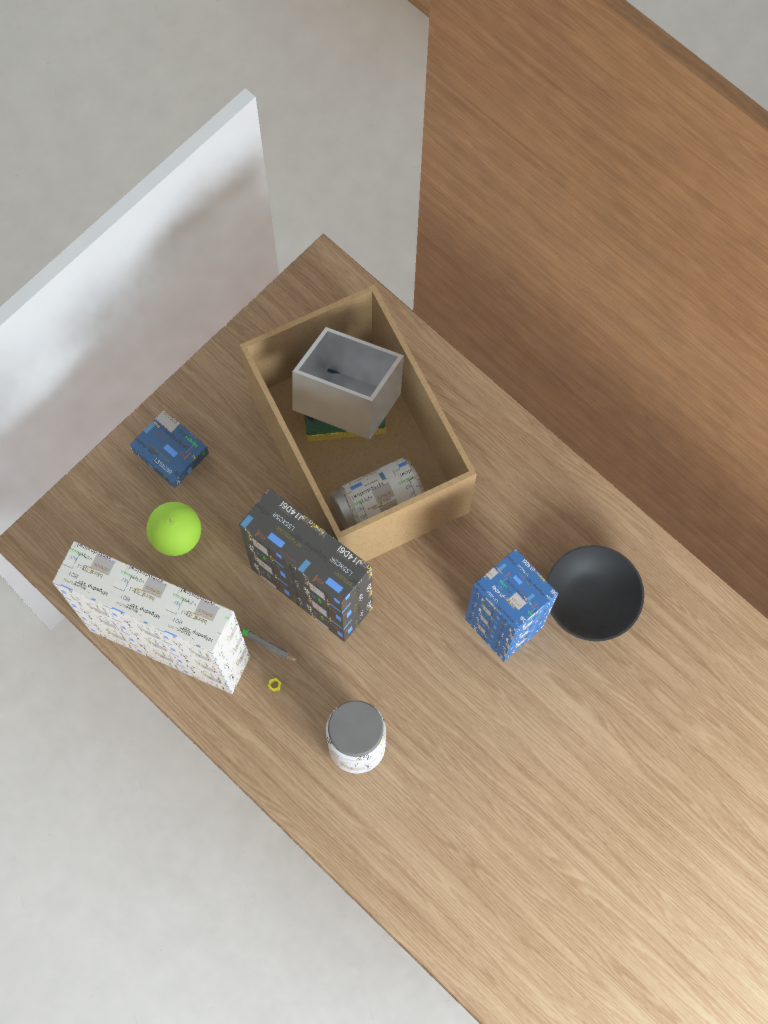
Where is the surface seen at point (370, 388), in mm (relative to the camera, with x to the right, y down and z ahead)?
(-18, -167, 2107)

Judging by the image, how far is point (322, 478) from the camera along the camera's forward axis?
7.207ft

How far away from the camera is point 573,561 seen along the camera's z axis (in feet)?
7.03

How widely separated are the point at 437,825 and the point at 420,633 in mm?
260

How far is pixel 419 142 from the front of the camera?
337.7cm

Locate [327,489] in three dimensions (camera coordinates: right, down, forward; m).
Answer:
(-0.079, -0.032, 2.192)

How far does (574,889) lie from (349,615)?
46.2cm

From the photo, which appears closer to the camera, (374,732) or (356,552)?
(374,732)

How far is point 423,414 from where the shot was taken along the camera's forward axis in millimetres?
2143

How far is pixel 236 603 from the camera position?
84.46 inches

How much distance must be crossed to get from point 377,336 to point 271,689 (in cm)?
51.8

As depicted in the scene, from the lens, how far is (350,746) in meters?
1.94

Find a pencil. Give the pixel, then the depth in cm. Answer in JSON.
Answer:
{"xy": [268, 645], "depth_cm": 211.9}

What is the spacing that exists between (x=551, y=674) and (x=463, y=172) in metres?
0.79

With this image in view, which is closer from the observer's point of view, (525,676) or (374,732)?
(374,732)

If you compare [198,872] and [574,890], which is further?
[198,872]

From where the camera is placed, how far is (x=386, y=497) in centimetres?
212.3

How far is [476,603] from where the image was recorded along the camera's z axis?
2.02m

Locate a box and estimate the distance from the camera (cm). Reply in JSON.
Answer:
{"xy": [153, 617], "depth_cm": 186.7}
